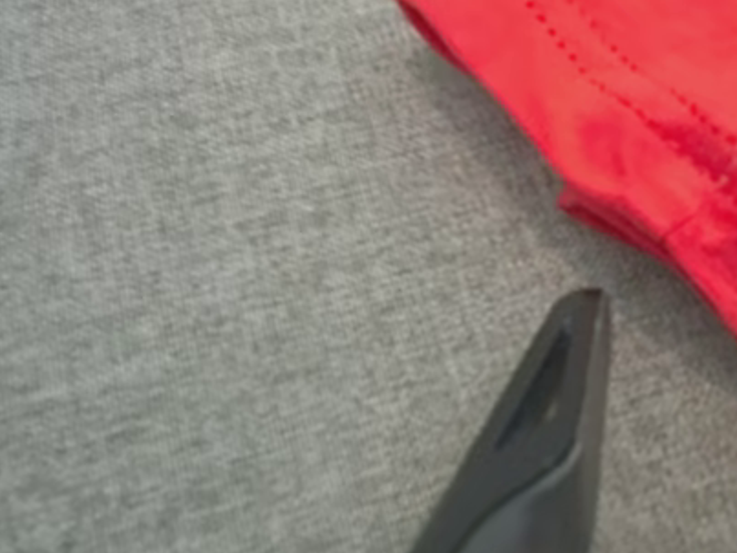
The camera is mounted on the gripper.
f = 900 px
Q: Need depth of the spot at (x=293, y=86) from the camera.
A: about 13.3cm
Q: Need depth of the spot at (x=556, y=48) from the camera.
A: about 11.3cm
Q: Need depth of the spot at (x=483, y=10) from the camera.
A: about 11.8cm
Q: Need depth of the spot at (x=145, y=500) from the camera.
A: about 11.0cm
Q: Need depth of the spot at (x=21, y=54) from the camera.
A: about 14.1cm
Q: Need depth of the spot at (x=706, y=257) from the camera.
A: about 10.1cm
